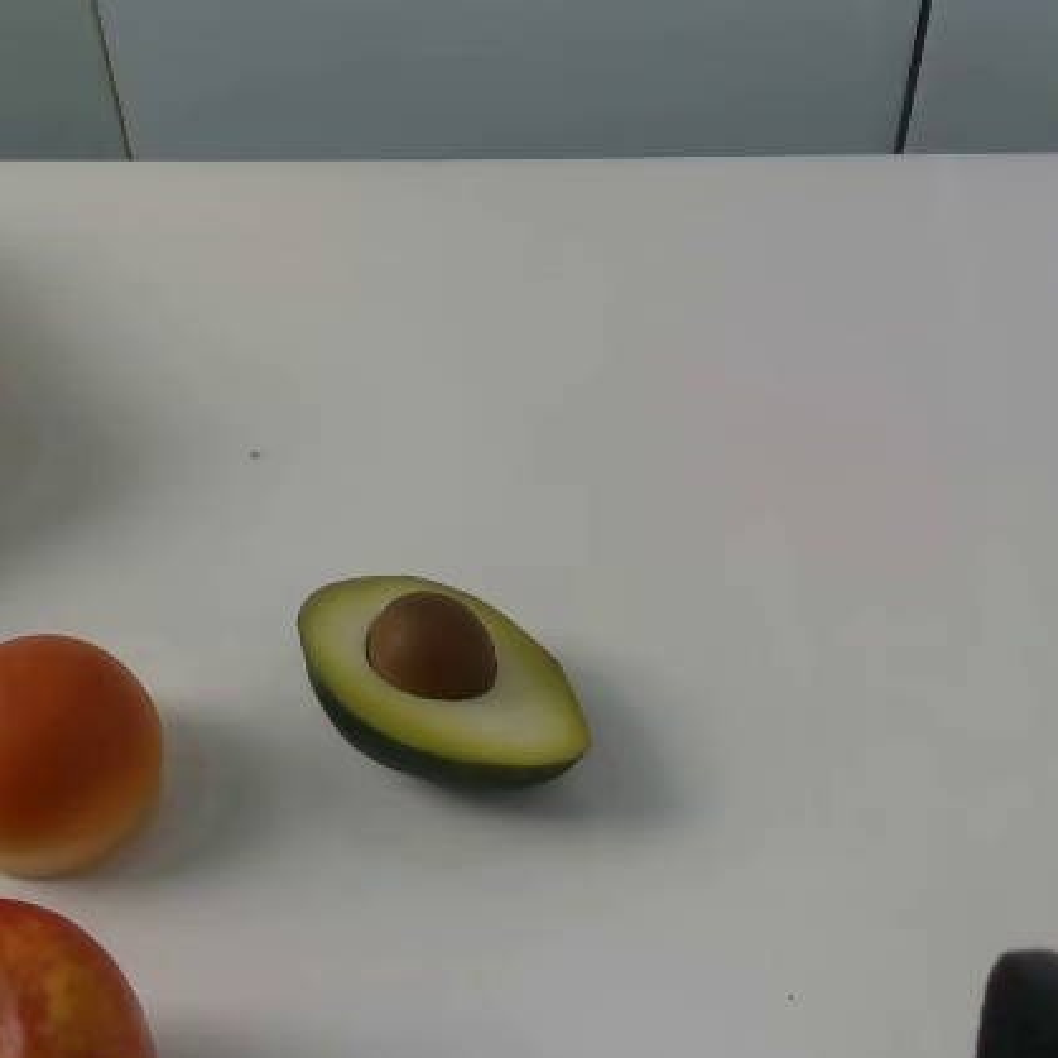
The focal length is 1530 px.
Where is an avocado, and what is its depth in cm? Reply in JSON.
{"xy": [440, 677], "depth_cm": 42.4}
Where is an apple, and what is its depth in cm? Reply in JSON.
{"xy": [36, 1046], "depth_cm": 32.3}
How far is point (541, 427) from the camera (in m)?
0.560
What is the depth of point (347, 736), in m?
0.436
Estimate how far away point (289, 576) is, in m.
0.518
